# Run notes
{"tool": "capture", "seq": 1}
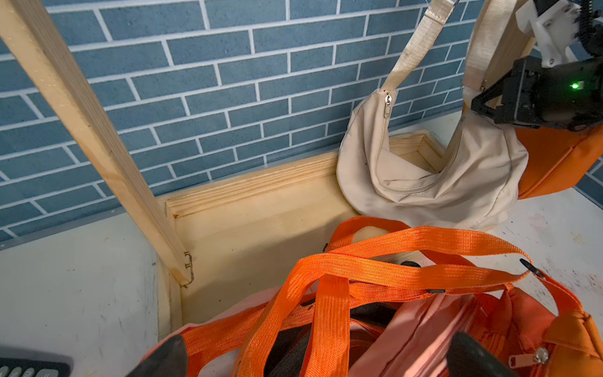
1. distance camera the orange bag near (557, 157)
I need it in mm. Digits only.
321
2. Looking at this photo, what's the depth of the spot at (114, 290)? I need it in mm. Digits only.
416
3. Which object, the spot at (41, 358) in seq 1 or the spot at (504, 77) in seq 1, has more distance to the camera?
spot at (41, 358) in seq 1
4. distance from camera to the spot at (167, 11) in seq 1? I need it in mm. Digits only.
360
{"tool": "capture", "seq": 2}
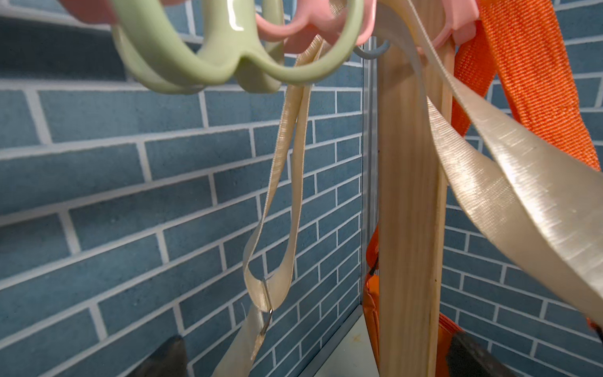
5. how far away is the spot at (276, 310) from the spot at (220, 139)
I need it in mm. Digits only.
272
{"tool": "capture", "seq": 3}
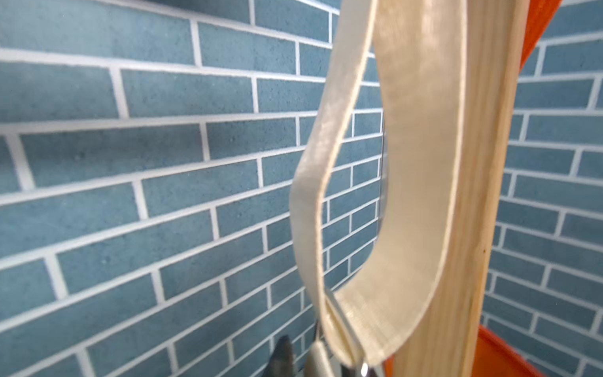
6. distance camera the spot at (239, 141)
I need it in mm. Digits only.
298
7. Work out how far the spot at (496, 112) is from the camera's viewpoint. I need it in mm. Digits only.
113
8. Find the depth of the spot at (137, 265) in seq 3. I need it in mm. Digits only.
252
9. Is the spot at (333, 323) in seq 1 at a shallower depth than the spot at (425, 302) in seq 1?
Yes.
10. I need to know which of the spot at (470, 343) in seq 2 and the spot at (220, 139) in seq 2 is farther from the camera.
spot at (220, 139) in seq 2
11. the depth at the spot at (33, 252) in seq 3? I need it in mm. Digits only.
203
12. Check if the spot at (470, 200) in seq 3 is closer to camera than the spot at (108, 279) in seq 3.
Yes.
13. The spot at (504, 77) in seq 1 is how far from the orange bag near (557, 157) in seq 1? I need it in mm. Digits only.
120
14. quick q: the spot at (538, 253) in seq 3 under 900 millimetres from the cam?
Yes.
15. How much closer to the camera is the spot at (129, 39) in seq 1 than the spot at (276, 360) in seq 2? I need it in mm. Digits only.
87
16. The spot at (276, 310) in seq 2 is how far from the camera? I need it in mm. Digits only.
433
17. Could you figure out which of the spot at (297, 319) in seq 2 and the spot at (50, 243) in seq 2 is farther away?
spot at (297, 319) in seq 2
